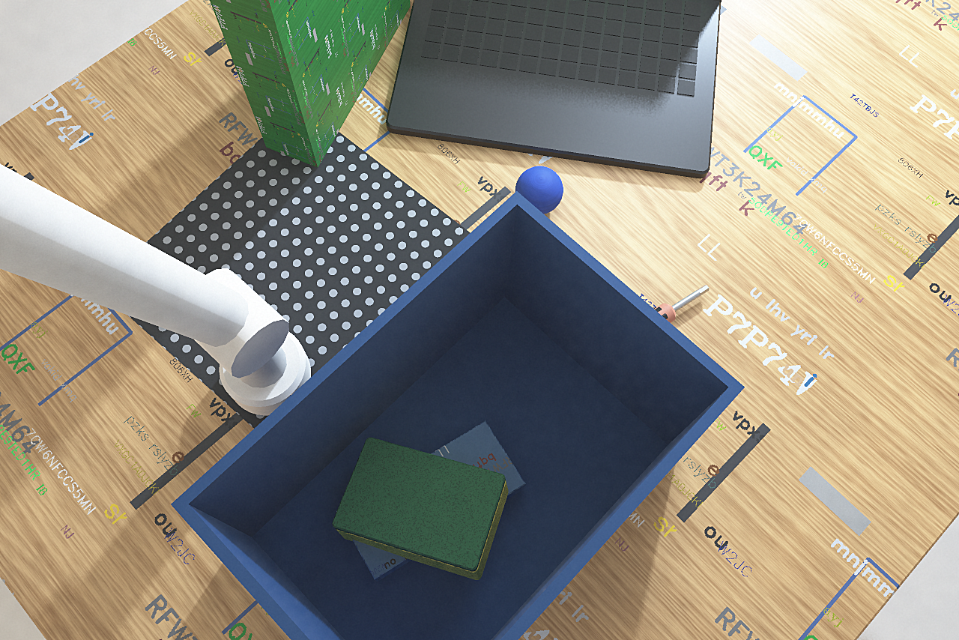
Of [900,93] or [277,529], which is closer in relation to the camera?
[277,529]

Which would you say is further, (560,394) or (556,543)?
(560,394)

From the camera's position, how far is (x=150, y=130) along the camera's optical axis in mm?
795

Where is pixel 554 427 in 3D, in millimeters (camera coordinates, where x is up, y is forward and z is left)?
(-88, 700, -62)

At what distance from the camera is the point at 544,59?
819 millimetres

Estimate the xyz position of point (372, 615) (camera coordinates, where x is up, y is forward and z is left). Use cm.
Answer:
(-22.4, 64.4, 8.1)

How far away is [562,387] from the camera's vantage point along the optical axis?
28.03 inches

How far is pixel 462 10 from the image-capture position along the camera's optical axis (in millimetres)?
837

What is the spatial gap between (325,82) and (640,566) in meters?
0.475

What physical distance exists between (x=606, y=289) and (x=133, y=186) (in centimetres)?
45.8

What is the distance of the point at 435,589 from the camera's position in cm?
65.2

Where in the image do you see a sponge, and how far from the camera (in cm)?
(422, 507), 62.1 cm

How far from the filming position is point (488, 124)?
2.599 feet

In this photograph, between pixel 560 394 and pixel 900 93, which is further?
pixel 900 93

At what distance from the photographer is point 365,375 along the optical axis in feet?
1.946

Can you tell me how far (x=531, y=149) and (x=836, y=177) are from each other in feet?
0.939

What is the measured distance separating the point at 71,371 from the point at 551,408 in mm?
401

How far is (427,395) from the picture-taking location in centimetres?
70.7
